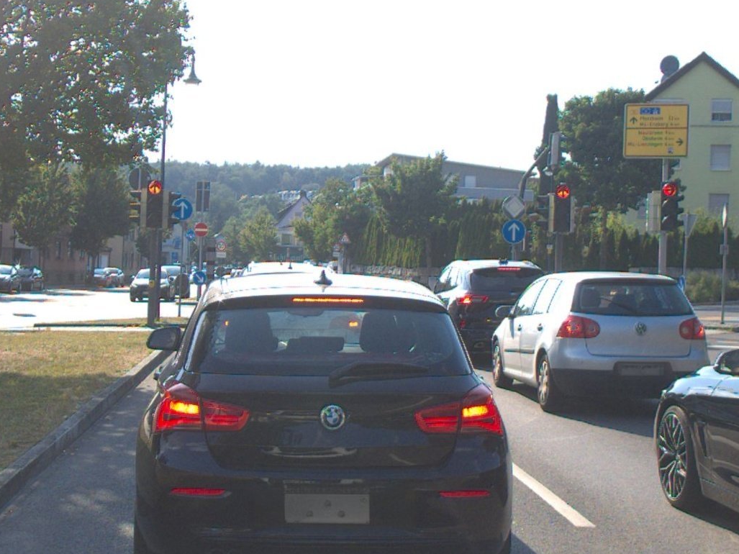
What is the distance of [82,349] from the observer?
1951 cm

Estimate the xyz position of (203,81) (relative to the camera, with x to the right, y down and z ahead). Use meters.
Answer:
(-4.35, -4.89, 30.23)

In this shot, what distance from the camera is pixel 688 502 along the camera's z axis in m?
7.65

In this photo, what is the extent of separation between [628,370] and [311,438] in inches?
311

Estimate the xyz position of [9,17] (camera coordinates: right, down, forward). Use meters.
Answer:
(-4.90, -3.37, 15.48)

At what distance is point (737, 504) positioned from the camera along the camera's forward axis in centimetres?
741

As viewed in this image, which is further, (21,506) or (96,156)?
(96,156)

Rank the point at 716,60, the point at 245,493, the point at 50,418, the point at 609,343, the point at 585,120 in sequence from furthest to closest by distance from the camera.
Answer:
the point at 716,60 > the point at 585,120 > the point at 609,343 > the point at 50,418 > the point at 245,493

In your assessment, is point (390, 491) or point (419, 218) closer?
point (390, 491)

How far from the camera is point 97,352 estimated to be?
61.0 feet

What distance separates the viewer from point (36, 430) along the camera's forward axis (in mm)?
9454

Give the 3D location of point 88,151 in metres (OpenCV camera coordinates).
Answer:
(-4.11, -1.75, 16.68)

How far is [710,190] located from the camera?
232 ft

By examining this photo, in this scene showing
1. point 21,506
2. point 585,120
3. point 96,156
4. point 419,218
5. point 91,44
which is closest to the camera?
point 21,506

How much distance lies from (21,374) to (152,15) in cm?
517

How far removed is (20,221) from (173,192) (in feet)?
165

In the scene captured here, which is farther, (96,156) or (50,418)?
(96,156)

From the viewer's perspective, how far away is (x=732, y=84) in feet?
232

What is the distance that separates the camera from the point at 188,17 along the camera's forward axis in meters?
16.8

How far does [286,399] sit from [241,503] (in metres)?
0.45

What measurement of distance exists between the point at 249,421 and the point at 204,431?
7.8 inches

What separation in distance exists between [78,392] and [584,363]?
532 cm

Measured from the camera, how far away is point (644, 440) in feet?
34.7
